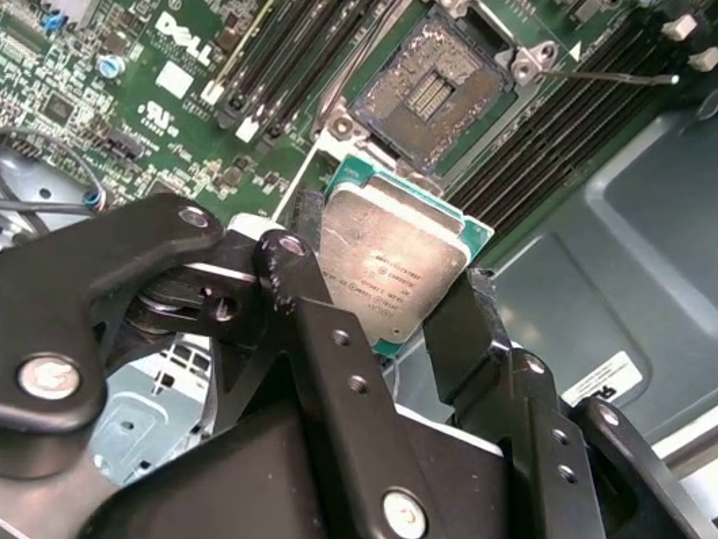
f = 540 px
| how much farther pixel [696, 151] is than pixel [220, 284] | 128 millimetres. |
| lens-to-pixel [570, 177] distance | 274 millimetres. |
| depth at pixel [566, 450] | 93 millimetres. |
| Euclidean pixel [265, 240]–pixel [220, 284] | 14 millimetres. |
